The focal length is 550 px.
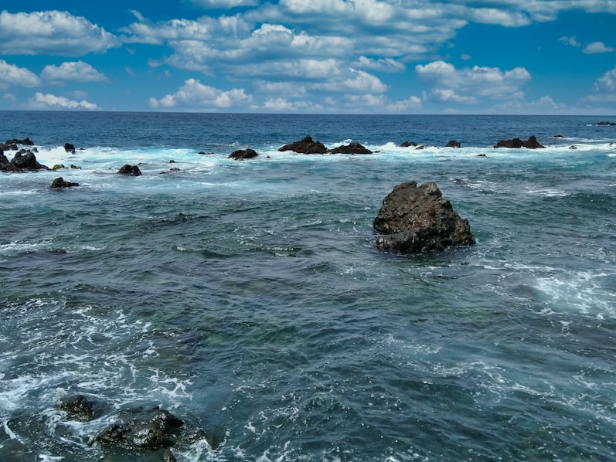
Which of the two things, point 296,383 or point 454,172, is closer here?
point 296,383

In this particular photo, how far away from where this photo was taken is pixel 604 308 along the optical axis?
20.0 m

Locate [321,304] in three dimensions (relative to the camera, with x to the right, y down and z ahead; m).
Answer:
(0.51, 2.72, 20.45)

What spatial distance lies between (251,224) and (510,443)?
22.3m

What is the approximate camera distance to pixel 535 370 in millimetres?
15668

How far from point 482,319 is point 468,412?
5.99 m

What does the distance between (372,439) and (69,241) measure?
21.7 m

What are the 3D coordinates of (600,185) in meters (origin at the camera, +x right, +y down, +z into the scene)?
(25.27, -3.98, 48.32)

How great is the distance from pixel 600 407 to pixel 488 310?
6.09 meters

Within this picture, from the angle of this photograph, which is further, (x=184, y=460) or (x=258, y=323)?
(x=258, y=323)

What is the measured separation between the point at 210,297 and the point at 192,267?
13.1 feet

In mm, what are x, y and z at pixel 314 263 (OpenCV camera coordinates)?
(274, 1488, 25149)

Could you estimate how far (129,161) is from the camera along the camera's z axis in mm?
68450

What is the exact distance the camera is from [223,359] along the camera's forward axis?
16.3 m

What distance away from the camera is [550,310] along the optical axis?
65.2 ft

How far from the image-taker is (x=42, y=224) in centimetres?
3216

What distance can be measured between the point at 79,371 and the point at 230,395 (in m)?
4.55

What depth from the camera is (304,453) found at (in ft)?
40.0

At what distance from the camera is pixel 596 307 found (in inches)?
790

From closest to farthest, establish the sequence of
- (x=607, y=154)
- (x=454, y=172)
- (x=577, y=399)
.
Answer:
(x=577, y=399) → (x=454, y=172) → (x=607, y=154)

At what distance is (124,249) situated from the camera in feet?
90.0

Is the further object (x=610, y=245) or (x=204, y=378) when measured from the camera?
(x=610, y=245)

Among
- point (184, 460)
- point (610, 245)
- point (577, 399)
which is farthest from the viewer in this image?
point (610, 245)
